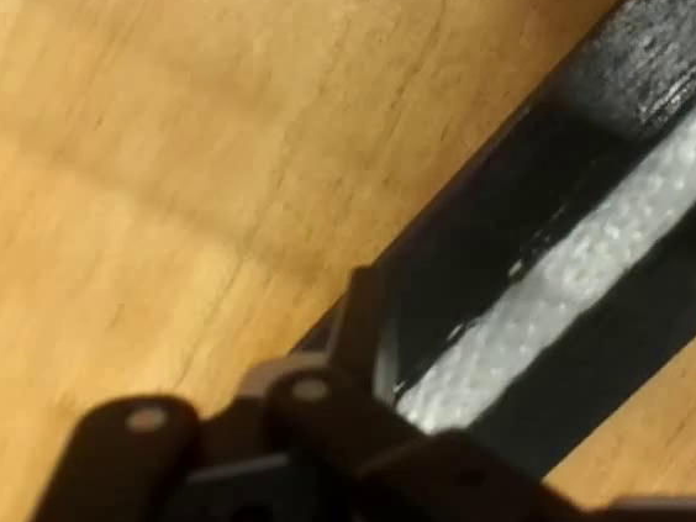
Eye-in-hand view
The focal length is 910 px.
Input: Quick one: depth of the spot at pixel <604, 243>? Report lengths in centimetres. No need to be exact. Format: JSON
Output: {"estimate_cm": 20}
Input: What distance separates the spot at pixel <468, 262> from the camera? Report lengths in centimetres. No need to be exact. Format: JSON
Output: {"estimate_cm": 21}
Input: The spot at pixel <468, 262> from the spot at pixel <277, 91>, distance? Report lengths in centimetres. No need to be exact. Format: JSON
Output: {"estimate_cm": 9}
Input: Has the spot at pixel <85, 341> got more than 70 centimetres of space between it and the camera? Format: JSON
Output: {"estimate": false}
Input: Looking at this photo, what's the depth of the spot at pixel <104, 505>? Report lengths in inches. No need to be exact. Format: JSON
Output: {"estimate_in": 4}
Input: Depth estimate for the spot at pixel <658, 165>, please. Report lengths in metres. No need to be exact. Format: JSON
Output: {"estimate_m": 0.20}
